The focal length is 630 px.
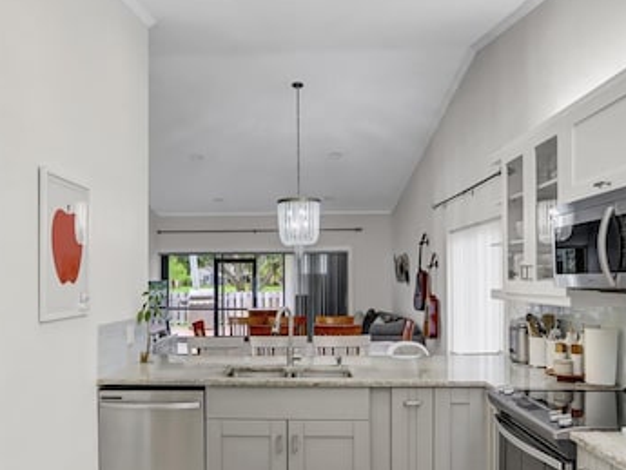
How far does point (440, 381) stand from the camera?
3185mm

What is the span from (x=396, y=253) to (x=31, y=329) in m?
8.07

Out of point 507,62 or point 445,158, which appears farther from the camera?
point 445,158

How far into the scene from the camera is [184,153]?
7943mm

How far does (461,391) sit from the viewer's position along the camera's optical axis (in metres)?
3.18

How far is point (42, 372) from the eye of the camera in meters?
2.60

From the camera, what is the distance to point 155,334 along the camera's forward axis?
4160 millimetres

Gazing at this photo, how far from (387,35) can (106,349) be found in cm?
277

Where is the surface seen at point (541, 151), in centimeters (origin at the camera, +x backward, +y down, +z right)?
(-297, -38, 106)

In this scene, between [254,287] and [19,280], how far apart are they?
8598 millimetres

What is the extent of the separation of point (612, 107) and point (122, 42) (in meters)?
2.66

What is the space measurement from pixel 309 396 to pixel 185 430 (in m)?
0.68

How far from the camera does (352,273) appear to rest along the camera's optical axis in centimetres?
1082

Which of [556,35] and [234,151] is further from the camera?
[234,151]

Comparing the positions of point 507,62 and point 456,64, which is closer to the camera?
point 507,62

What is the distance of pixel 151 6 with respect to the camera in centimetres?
388

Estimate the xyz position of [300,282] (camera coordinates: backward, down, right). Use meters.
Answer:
(-10.97, 0.84, -0.23)

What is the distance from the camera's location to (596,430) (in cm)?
211

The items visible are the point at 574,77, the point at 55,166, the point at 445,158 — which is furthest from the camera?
the point at 445,158

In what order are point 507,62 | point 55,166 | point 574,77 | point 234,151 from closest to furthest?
point 55,166
point 574,77
point 507,62
point 234,151

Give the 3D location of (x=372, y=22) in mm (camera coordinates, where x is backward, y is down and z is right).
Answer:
(-4170, -1357, 382)

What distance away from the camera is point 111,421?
10.6ft

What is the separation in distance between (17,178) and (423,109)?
4.82 meters
